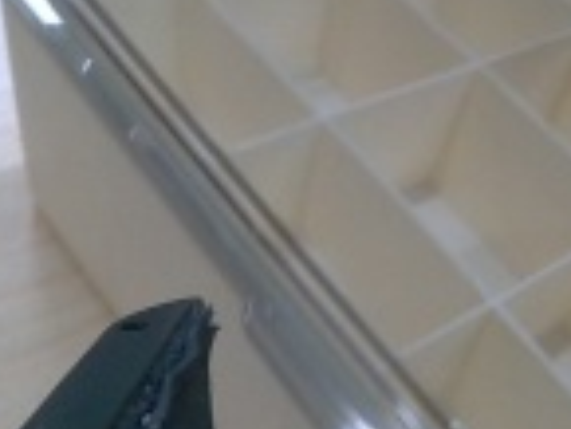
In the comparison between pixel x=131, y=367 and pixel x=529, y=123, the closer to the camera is pixel x=131, y=367.
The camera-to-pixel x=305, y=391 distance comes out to 132 millimeters.
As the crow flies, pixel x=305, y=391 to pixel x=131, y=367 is 53 millimeters.
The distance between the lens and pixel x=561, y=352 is 238 millimeters.
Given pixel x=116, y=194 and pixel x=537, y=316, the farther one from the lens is pixel x=537, y=316.
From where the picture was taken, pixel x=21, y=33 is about 195 millimeters away.
